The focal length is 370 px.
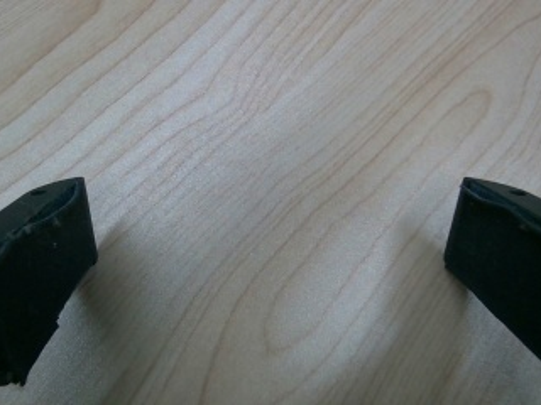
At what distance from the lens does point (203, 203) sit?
0.100m

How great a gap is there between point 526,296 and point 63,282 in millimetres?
88

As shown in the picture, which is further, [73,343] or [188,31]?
[188,31]

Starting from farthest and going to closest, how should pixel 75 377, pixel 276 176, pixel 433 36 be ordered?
pixel 433 36, pixel 276 176, pixel 75 377

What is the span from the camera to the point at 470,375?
0.089 meters

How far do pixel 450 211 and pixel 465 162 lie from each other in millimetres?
17

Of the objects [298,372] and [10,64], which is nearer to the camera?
[298,372]

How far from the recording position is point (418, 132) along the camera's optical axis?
115 mm

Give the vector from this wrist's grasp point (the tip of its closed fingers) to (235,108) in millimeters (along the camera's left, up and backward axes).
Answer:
(12, 31, -1)

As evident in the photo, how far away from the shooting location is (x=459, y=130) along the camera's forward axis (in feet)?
0.380

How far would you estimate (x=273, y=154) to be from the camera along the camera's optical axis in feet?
0.354

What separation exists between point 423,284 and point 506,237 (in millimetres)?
28

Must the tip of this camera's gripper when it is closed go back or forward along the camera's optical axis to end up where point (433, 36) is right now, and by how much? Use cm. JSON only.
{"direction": "forward", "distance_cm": 1.8}

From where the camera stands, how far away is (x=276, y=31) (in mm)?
126

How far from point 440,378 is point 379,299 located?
0.072 feet

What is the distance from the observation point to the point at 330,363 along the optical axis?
0.088m

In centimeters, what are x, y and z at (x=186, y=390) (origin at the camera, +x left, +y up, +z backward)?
(1.9, -4.3, -8.3)

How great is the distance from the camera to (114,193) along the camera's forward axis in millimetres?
100

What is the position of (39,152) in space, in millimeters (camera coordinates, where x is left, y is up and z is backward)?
(68, 15, -103)

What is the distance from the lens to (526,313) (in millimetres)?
72

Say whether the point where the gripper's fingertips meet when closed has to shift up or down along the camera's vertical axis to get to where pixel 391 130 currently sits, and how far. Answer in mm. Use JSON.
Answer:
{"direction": "up", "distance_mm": 24}

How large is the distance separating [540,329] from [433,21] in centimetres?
10.8

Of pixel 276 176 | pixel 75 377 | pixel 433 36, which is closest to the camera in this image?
pixel 75 377

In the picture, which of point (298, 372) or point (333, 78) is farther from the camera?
point (333, 78)

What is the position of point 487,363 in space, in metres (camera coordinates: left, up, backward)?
(-0.051, -0.038, -0.091)

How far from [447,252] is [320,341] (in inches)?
1.60

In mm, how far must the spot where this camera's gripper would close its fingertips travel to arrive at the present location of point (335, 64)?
52
